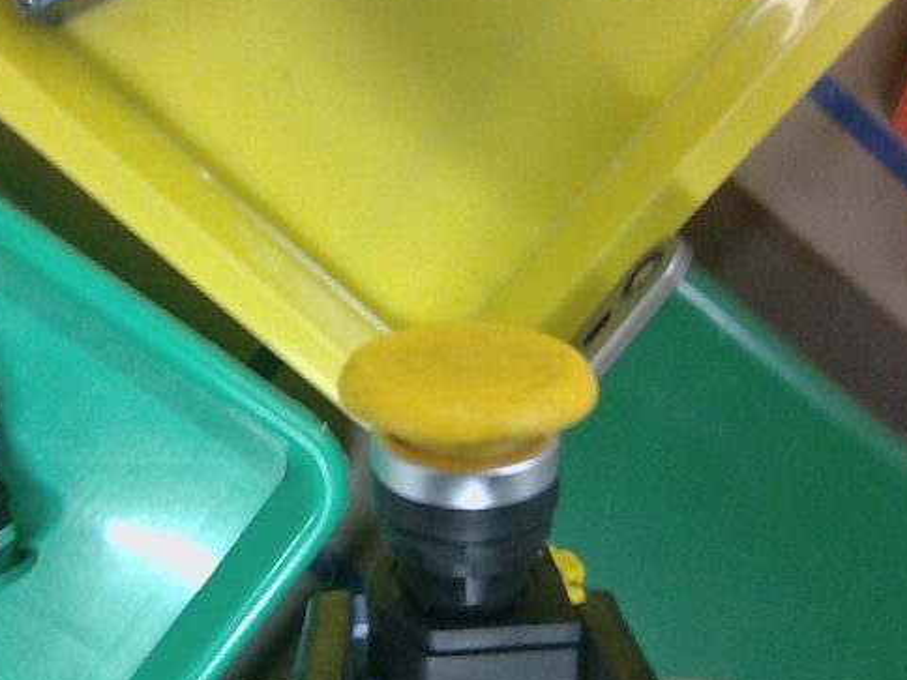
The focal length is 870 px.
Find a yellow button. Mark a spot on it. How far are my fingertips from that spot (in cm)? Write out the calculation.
Where the fingertips would meet: at (460, 651), depth ≈ 16.0 cm
Yellow button: at (463, 392), depth ≈ 12.8 cm
Forward = object depth - fingertip depth = 12.8 - 16.0 = -3.2 cm
Right of the fingertips ≈ -0.2 cm
Down from the fingertips ≈ -5.0 cm
Total distance = sqrt(forward^2 + right^2 + down^2) = sqrt((-3.2)^2 + (-0.2)^2 + (-5.0)^2) = 5.9 cm
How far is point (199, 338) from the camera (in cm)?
27.7
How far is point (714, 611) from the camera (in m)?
0.256
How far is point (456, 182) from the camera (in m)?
0.306
